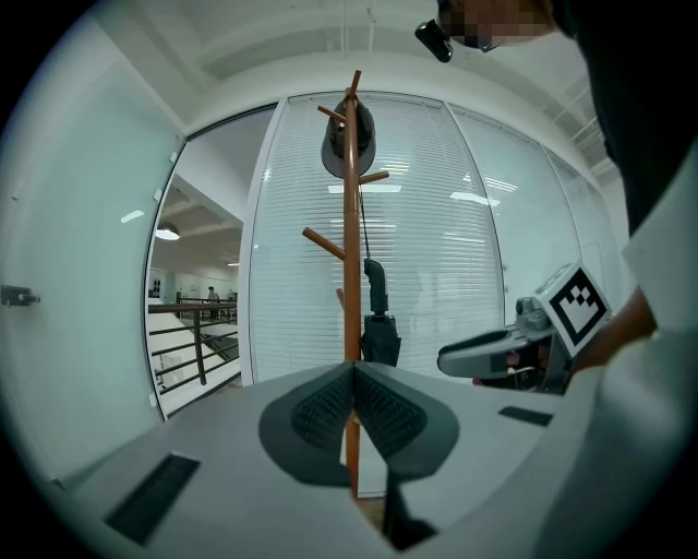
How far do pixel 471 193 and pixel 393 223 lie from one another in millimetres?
437

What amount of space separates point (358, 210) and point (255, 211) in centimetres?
54.7

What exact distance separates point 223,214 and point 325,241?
2.34 m

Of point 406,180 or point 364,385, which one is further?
point 406,180

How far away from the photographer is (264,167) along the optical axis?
25.29 inches

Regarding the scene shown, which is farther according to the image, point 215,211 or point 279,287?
point 215,211

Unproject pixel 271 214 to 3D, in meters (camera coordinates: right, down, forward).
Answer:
(-0.330, -0.272, 0.628)

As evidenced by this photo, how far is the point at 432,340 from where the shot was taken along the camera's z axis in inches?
22.05

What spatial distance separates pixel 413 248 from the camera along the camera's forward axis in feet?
1.97

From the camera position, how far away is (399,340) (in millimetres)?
264

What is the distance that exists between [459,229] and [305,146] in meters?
0.81

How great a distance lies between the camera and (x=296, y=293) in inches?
23.52

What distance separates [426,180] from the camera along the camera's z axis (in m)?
0.63

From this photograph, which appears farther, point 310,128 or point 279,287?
point 310,128

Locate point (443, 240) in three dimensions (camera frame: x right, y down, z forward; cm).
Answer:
(37.5, -15.4, 59.9)

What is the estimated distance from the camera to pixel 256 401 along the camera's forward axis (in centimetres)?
5.7

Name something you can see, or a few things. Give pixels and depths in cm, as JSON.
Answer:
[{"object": "pole", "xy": [351, 239], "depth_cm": 30.2}]

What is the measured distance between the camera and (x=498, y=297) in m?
0.56
